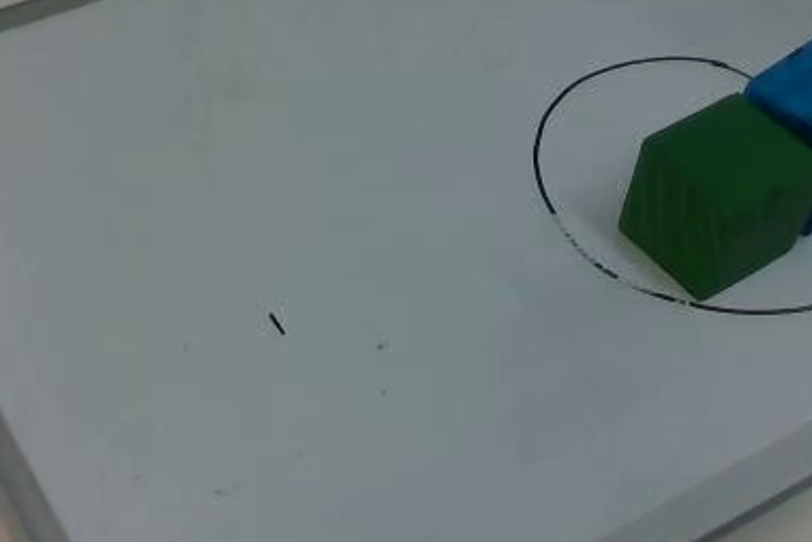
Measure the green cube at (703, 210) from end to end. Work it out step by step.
True span ≈ 6.8 cm
Opposite edges: (656, 263), (779, 126)
Span in pixels = √((779 − 656)² + (263 − 126)²) = 184 px
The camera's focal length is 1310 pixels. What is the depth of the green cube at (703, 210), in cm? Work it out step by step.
Distance from the camera = focal length × true span / span in pixels = 1310 × 6.8 / 184 = 48.4 cm
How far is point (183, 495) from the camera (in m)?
0.453
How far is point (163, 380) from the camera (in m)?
0.486
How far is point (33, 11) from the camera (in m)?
0.630
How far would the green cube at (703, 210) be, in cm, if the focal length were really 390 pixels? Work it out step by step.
Distance from the camera = focal length × true span / span in pixels = 390 × 6.8 / 184 = 14.4 cm
